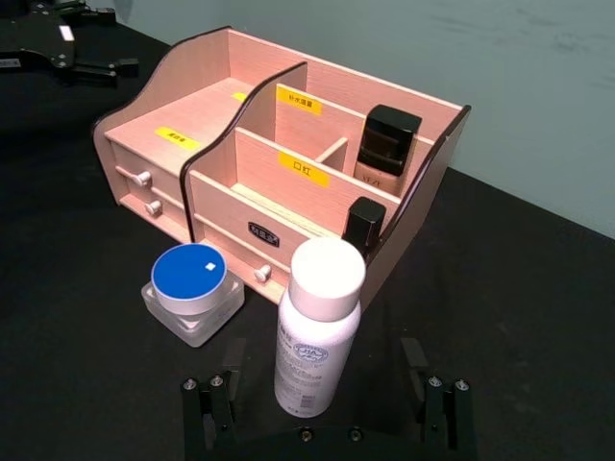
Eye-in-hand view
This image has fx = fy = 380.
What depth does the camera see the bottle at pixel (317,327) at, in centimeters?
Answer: About 18.3 cm from the camera.
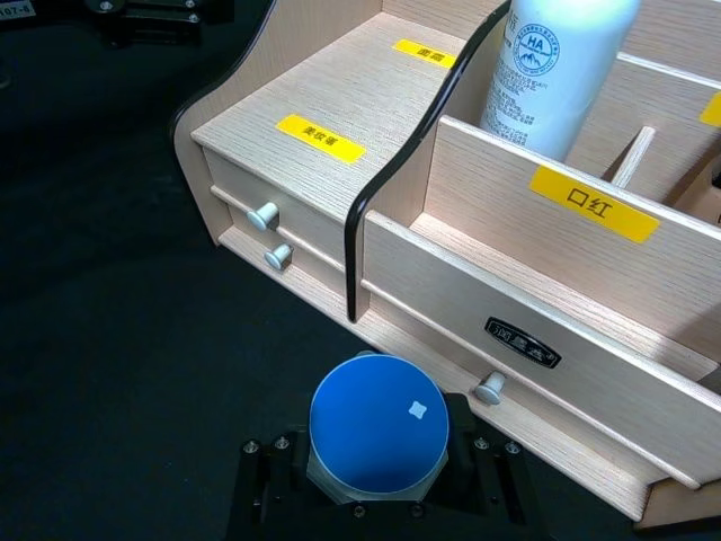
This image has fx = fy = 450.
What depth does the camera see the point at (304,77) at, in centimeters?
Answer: About 25.6 cm from the camera.
